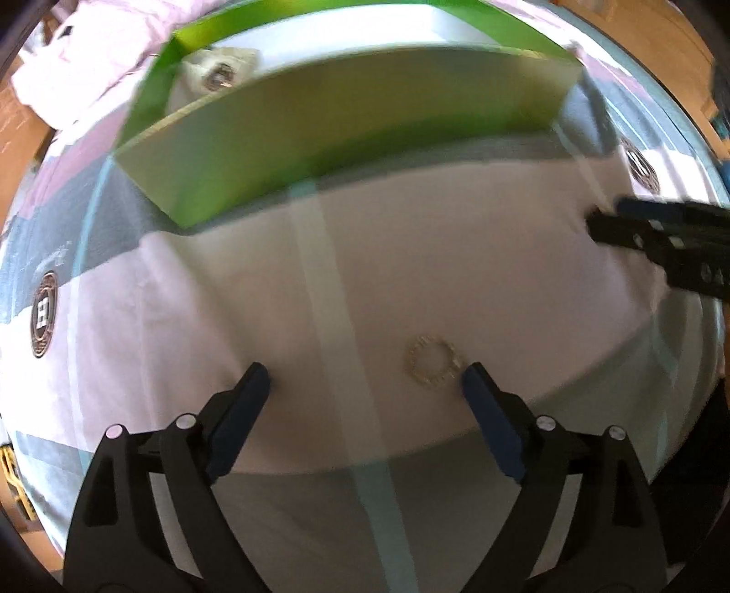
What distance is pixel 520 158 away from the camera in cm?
15.3

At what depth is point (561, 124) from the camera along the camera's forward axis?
0.170 meters

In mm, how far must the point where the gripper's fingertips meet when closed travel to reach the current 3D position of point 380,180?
96

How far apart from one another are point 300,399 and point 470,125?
179 mm

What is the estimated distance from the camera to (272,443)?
10.5 centimetres

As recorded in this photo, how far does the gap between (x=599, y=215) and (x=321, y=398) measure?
0.583 feet

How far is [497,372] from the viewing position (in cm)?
11.4

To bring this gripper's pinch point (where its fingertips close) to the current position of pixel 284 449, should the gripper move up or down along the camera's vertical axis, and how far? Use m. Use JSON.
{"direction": "down", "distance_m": 0.035}

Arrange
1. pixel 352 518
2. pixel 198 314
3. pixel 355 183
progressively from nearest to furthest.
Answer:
pixel 352 518 < pixel 198 314 < pixel 355 183

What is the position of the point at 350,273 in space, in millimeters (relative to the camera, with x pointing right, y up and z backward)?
(-7, 8, -129)

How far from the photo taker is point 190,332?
0.120 meters

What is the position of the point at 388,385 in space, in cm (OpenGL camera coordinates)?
(1.0, -4.0, -11.4)

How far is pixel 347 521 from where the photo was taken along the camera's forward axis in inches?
3.69

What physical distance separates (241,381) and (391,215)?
0.339ft

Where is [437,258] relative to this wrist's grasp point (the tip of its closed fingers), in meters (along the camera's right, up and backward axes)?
(0.035, 0.050, -0.001)

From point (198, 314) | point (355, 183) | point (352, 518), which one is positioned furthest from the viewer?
point (355, 183)

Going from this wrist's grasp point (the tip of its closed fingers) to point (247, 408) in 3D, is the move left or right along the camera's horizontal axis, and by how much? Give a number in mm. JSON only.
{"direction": "left", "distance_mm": 42}

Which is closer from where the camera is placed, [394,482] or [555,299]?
[394,482]

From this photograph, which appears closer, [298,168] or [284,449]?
[284,449]

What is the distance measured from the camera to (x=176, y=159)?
9.3 cm

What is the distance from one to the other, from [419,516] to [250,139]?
0.185 metres

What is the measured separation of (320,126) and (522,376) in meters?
0.151

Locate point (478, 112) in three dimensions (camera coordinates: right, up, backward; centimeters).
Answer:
(6.7, 10.6, -13.3)

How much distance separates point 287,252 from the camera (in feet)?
0.435

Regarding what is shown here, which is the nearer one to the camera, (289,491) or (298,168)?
(289,491)

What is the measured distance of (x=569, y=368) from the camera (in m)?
0.113

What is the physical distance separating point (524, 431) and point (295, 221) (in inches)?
5.27
